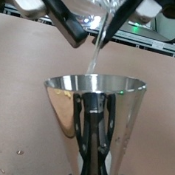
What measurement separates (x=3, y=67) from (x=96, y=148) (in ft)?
1.719

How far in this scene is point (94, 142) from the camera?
117mm

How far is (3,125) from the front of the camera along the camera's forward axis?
385mm

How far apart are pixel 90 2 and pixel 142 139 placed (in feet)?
0.995

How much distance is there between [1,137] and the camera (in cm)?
35.9

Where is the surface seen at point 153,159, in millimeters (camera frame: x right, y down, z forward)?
(92, 100, 392)

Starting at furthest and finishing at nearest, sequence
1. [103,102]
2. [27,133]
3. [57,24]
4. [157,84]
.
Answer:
[157,84] > [27,133] > [57,24] > [103,102]

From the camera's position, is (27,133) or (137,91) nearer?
(137,91)

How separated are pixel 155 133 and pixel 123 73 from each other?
0.353 metres

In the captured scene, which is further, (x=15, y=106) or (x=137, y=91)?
(x=15, y=106)

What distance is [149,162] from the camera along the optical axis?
1.251 ft

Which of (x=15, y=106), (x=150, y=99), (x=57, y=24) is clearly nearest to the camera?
(x=57, y=24)

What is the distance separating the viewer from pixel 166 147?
0.431 m

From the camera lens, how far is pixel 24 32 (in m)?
1.033

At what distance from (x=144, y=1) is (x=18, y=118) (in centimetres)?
27.7

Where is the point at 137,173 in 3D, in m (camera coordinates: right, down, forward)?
(0.062, 0.106, 0.350)

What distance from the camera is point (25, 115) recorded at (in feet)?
1.399

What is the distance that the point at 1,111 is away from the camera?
423mm

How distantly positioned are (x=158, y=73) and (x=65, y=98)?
847 mm

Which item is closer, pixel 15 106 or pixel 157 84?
pixel 15 106

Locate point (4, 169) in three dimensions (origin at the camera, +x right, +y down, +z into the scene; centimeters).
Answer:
(-8.4, 8.4, 30.3)

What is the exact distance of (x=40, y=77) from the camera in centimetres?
60.6

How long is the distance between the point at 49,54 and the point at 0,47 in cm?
13.3
